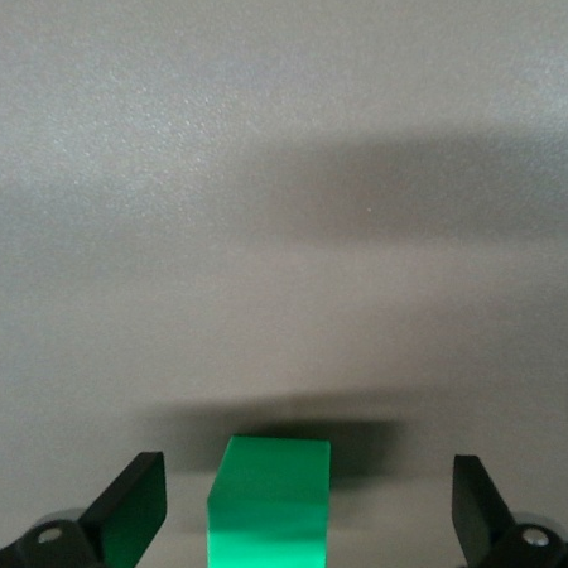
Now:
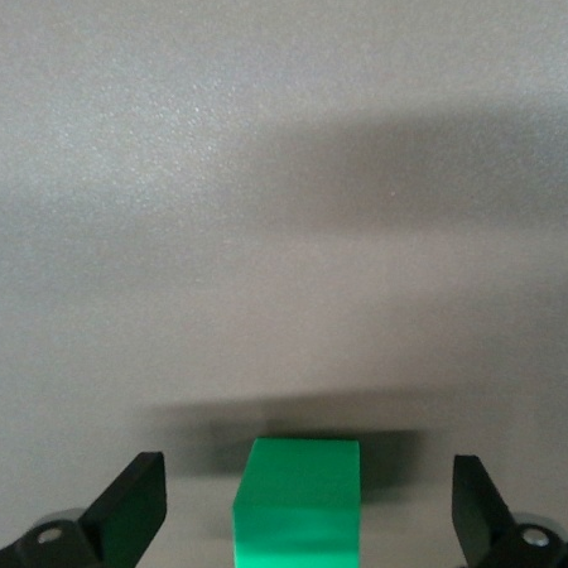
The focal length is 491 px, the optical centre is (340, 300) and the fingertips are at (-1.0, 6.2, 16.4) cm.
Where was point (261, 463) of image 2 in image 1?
[236, 461]
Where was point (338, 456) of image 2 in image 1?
[309, 454]
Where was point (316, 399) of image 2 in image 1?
[290, 400]
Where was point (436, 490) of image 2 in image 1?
[402, 488]
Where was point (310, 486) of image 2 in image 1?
[283, 482]
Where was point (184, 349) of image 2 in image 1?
[167, 348]
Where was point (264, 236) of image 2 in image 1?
[247, 244]
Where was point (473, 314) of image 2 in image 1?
[440, 325]
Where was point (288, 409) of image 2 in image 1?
[264, 409]
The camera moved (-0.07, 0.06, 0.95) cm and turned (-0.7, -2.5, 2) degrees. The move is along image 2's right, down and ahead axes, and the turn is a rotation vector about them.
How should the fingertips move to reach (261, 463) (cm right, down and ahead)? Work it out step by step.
Match in image 1: (236, 461)
Lens distortion: small
Without the rotation = (236, 461) rotated by (0.7, 2.5, -2) degrees = (264, 456)
Shift in y = 456 - 463 = -7 px, too small to triangulate
Estimated depth ≈ 14.8 cm
Right of the camera = (x - centre x) * depth / focal length = (261 - 340) * 14.8 / 491 = -2.4 cm
Down from the camera = (y - centre y) * depth / focal length = (463 - 300) * 14.8 / 491 = 4.9 cm
From the fingertips = (right, down, depth) - fingertips = (-2.4, 4.9, 14.8) - (-1.0, 6.2, 16.4) = (-1.4, -1.3, -1.6) cm
Would closing now pinch that exact spot? maybe
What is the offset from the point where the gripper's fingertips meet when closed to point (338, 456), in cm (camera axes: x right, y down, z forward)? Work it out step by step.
Match in image 1: (309, 454)
Lens distortion: small
Without the rotation = (309, 454) rotated by (0.7, 2.5, -2) degrees = (336, 448)
Shift in y = 448 - 456 = -8 px, too small to triangulate
Estimated depth ≈ 15.2 cm
Right of the camera = (x - centre x) * depth / focal length = (338 - 340) * 15.2 / 491 = -0.1 cm
Down from the camera = (y - centre y) * depth / focal length = (456 - 300) * 15.2 / 491 = 4.8 cm
From the fingertips = (right, down, depth) - fingertips = (-0.1, 4.8, 15.2) - (-1.0, 6.2, 16.4) = (0.9, -1.4, -1.2) cm
Would closing now pinch that exact spot? maybe
